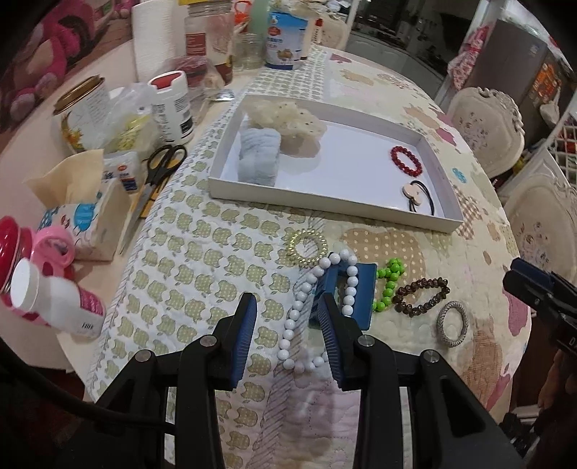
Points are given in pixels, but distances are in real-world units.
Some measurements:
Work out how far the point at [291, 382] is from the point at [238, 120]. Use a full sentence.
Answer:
In the real scene, the point at [291, 382] and the point at [238, 120] are separated by 34.1 cm, point to point.
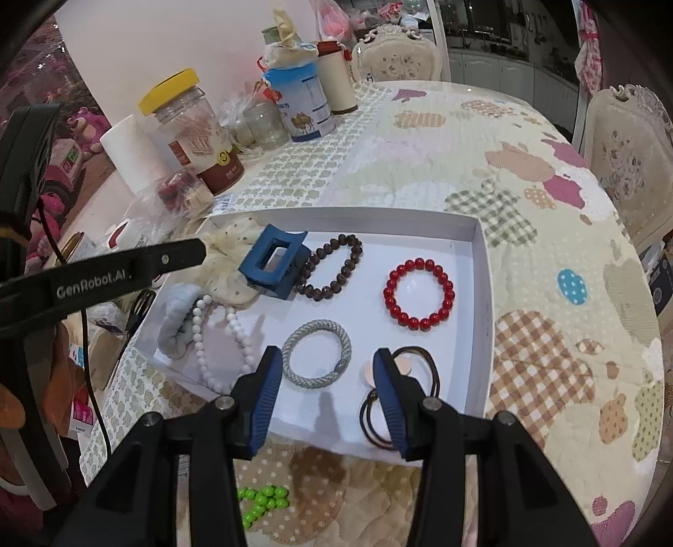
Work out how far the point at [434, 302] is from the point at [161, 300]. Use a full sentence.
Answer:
In the real scene, the point at [434, 302] and the point at [161, 300] are separated by 30.1 cm, point to point.
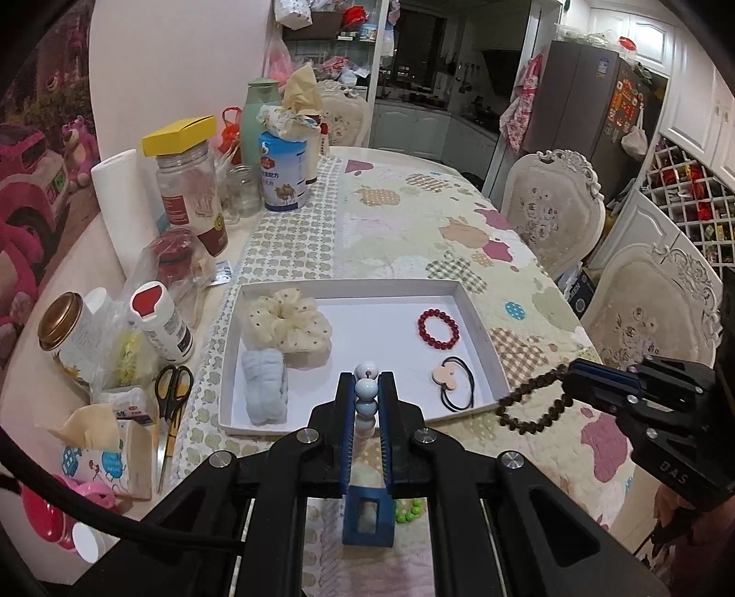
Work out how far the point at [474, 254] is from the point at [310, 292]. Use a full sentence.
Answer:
In the real scene, the point at [474, 254] and the point at [310, 292] are separated by 34.7 cm, point to point.
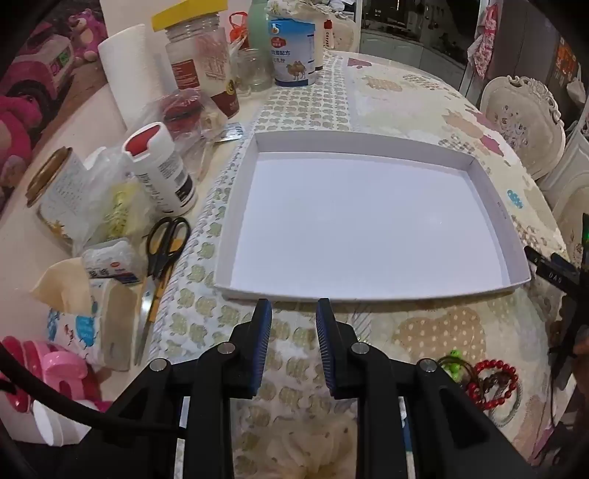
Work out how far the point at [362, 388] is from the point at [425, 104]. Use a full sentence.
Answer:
In the real scene, the point at [362, 388] and the point at [425, 104] are separated by 58.6 cm, point to point.
